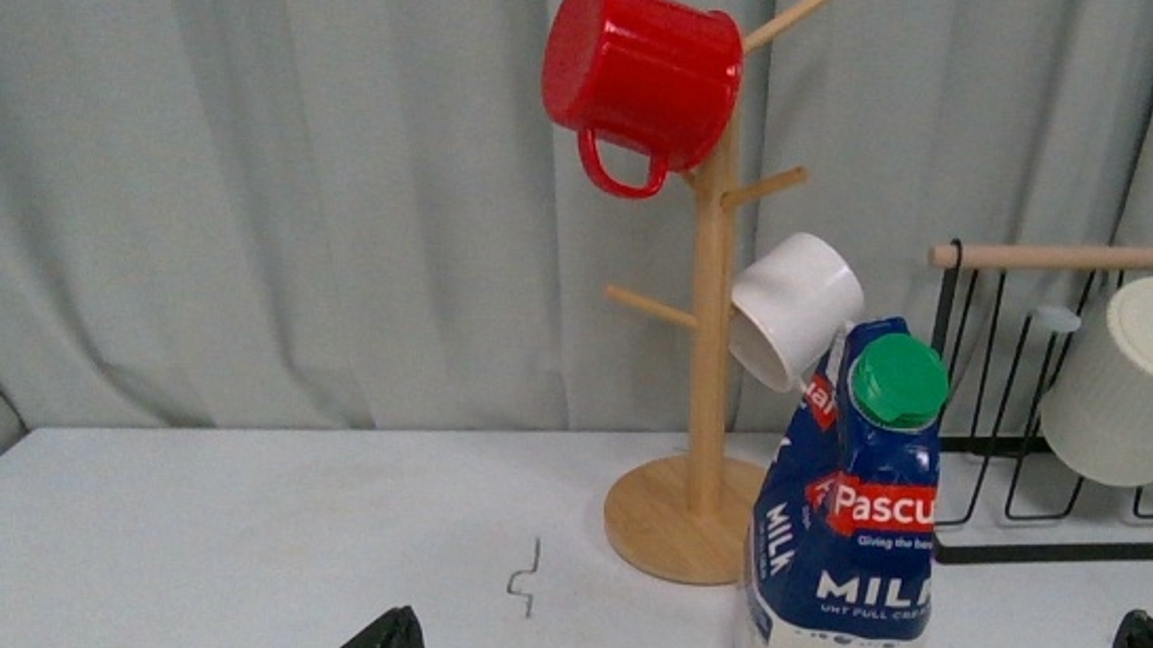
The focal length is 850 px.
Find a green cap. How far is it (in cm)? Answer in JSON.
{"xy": [898, 383], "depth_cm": 27.4}
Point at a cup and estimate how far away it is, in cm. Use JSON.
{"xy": [640, 77], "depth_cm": 35.7}
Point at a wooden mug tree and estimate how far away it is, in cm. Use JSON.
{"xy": [678, 516], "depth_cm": 52.8}
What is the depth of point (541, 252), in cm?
54.1
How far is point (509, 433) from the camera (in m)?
0.640
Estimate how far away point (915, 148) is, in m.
0.500
